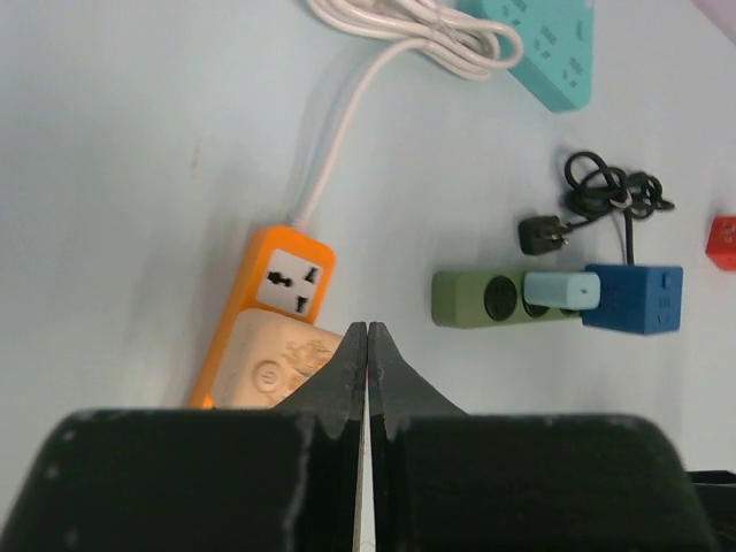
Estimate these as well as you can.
Determine whether the spot at column 363, row 507 or the spot at column 78, row 38 is closer to the camera. Pretty sure it's the spot at column 363, row 507.
How far does the camera sit from the spot at column 5, row 336? Roughly is fine. Somewhere near 22 cm.
The spot at column 183, row 77 — depth? Roughly is fine. About 26 cm from the camera.
